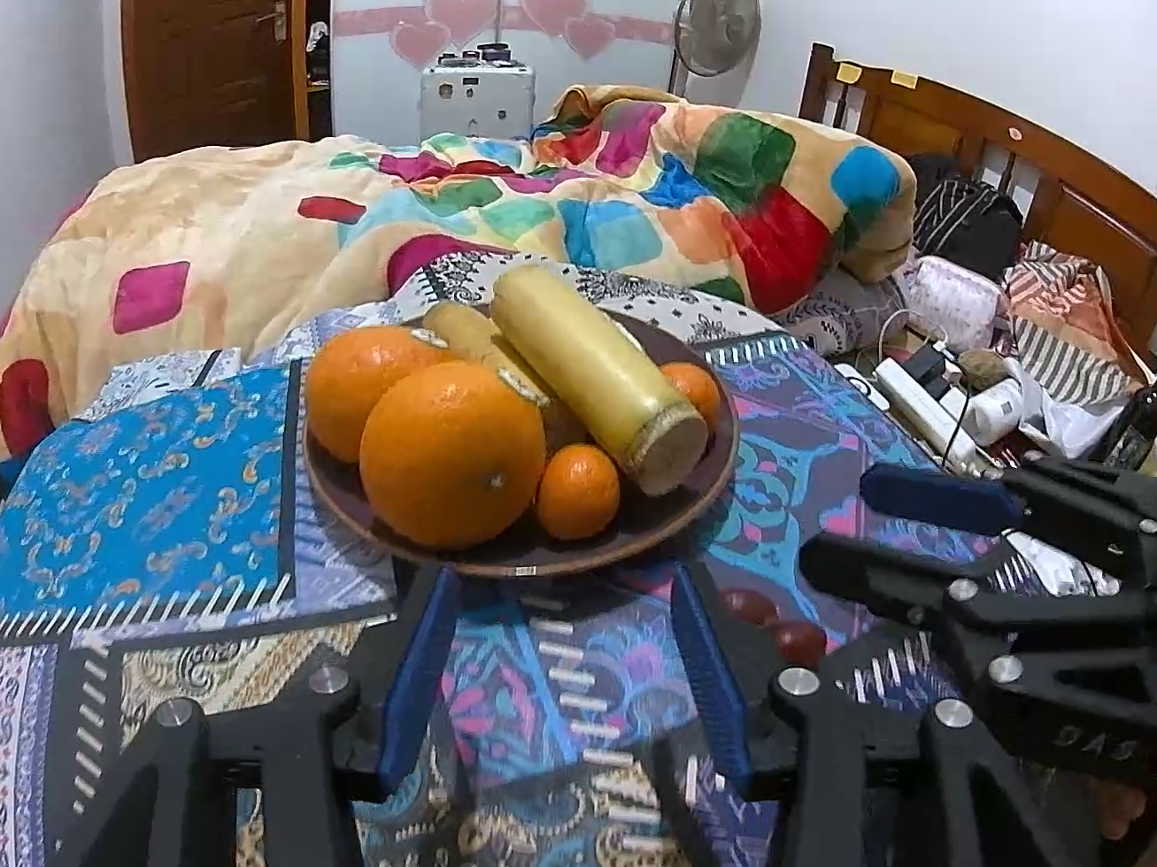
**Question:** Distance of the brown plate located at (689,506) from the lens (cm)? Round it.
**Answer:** Its depth is about 20cm.

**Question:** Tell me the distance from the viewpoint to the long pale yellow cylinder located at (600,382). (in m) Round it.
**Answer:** It's about 0.19m away.

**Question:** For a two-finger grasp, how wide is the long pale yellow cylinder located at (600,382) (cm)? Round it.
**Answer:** Just about 4cm.

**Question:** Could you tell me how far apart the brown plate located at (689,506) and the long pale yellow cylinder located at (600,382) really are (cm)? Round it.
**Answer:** Straight line: 6cm.

